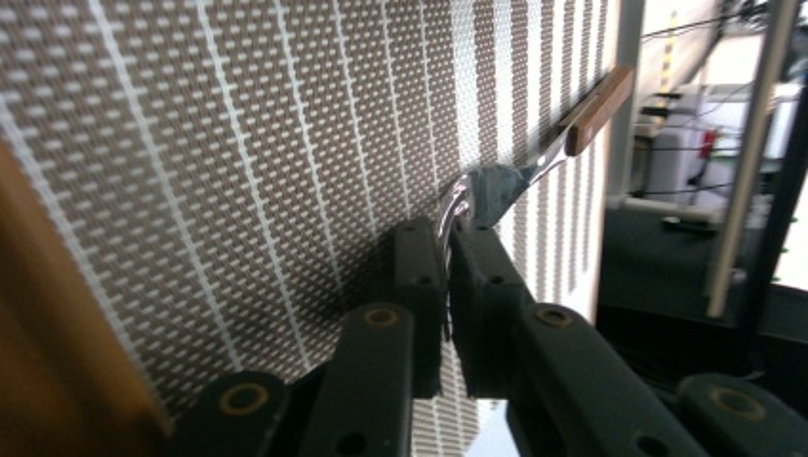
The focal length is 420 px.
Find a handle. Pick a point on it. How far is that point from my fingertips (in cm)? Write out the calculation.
Where the fingertips would meet: at (436, 252), depth ≈ 11.2 cm
Handle: at (593, 111), depth ≈ 17.3 cm
Ahead = object depth - fingertip depth = 17.3 - 11.2 = 6.1 cm
Right of the fingertips ≈ 7.1 cm
Down from the fingertips ≈ -5.5 cm
Total distance = √(ahead² + right² + down²) = √(6.1² + 7.1² + (-5.5)²) = 10.9 cm
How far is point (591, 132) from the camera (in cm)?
16.9
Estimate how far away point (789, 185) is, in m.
1.15
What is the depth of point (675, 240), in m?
1.72
